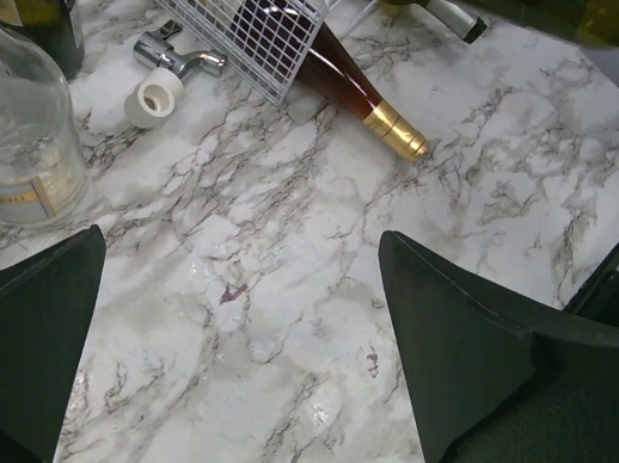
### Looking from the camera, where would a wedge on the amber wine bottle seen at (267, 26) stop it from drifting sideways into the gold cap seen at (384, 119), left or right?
Right

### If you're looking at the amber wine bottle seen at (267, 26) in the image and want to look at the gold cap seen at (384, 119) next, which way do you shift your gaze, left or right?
Right

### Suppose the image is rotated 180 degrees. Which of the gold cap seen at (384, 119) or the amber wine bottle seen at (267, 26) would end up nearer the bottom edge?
The amber wine bottle

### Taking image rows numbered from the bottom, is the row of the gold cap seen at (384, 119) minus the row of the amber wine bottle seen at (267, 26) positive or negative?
Negative

